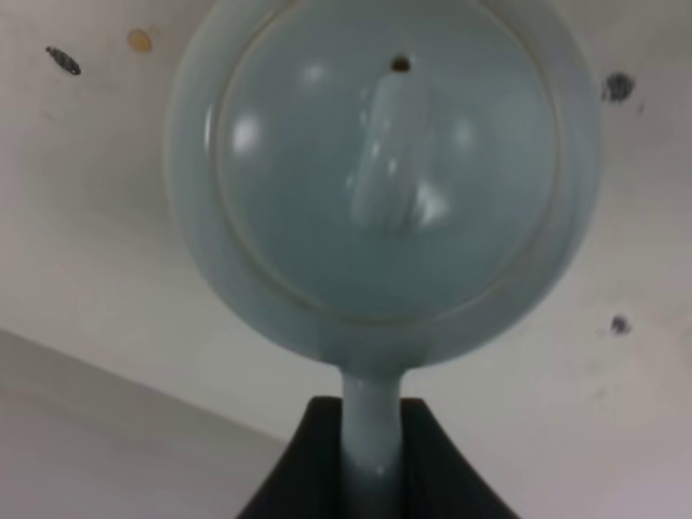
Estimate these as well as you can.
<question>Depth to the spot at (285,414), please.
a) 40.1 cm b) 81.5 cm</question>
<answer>a</answer>
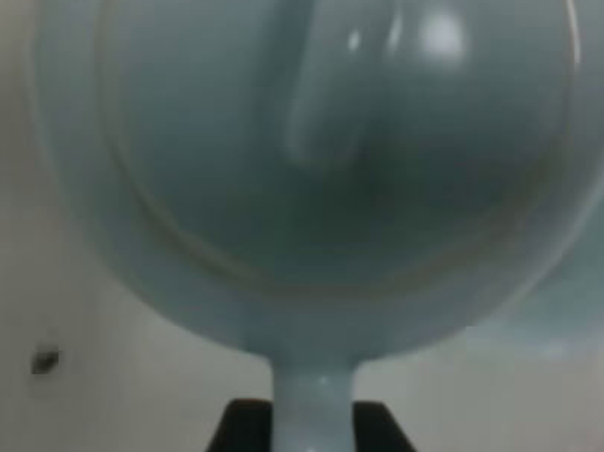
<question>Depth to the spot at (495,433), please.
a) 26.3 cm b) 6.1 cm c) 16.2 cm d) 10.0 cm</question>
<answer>a</answer>
